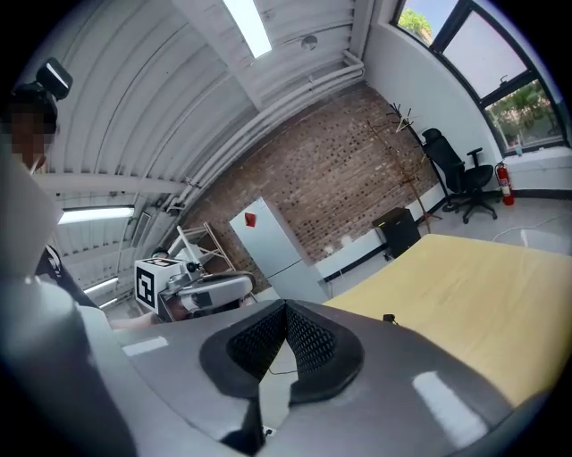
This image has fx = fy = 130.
Say the depth of the spot at (340,184).
A: 2.97 m
B: 1.12 m
C: 1.82 m
D: 0.69 m
-> C: 1.82 m
Calculate the distance from the spot at (310,234) to the spot at (340,184).
A: 0.86 m
B: 0.37 m
C: 0.24 m
D: 0.56 m
-> A: 0.86 m
In this picture, how far from the camera is the spot at (247,148)?
A: 1.96 m
B: 4.19 m
-> A: 1.96 m
How far does the spot at (310,234) lie from the point of view of this shot?
A: 2.02 m
B: 4.06 m
C: 8.17 m
-> A: 2.02 m
From the camera, how far is the spot at (351,214)?
A: 1.86 m
B: 2.96 m
-> A: 1.86 m
Say the depth of the spot at (323,173).
A: 8.38 m
B: 5.06 m
C: 3.06 m
D: 1.85 m
-> D: 1.85 m
Is the separation between the spot at (372,145) and the camera under 3 m?
A: No
B: Yes
-> B: Yes
